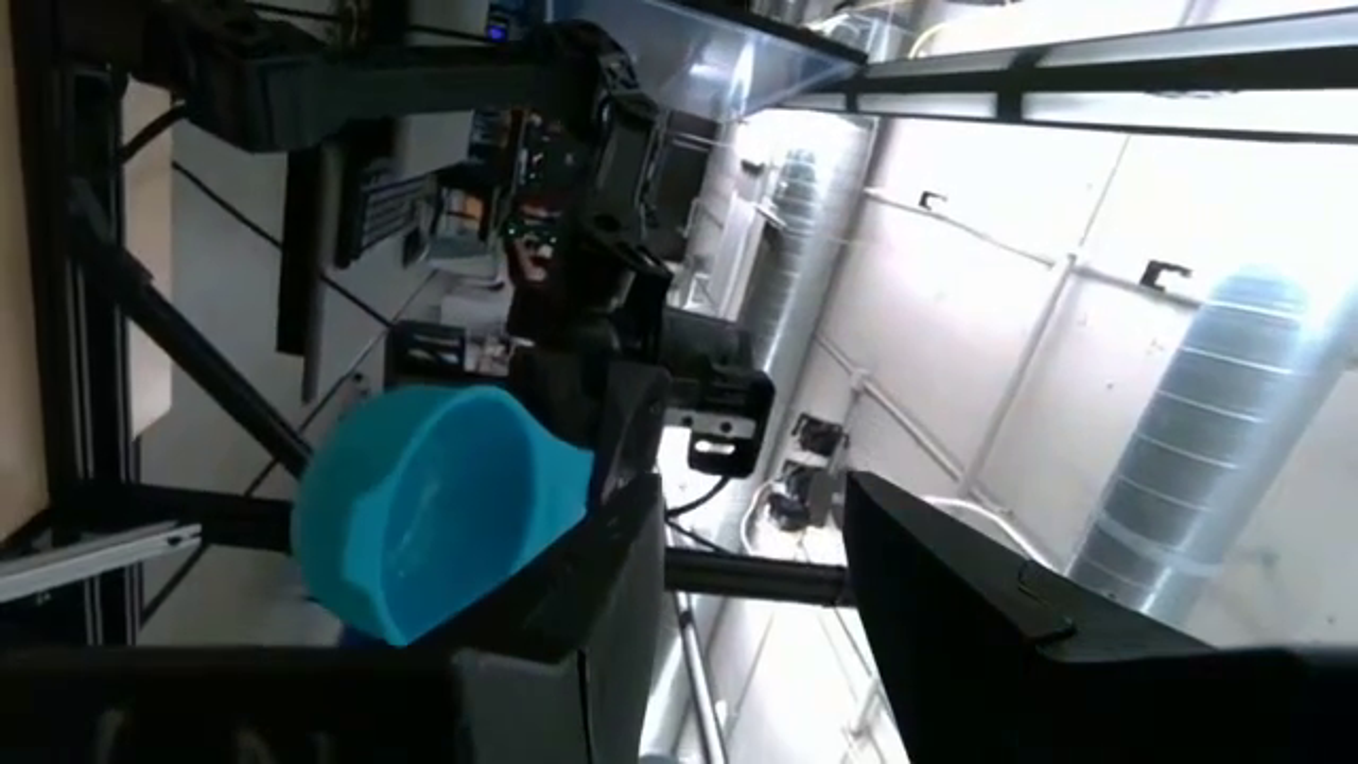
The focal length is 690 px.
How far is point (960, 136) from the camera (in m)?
3.394
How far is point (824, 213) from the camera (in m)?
4.108
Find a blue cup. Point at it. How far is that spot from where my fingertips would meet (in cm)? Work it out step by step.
Where the fingertips would meet: pixel (748, 508), depth ≈ 11.0 cm
Blue cup: pixel (446, 487), depth ≈ 17.5 cm
Forward = object depth − fingertip depth = 17.5 − 11.0 = 6.5 cm
Right of the fingertips ≈ -7.1 cm
Down from the fingertips ≈ 0.6 cm
Distance = √(forward² + right² + down²) = √(6.5² + (-7.1)² + 0.6²) = 9.6 cm
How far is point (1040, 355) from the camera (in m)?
2.698
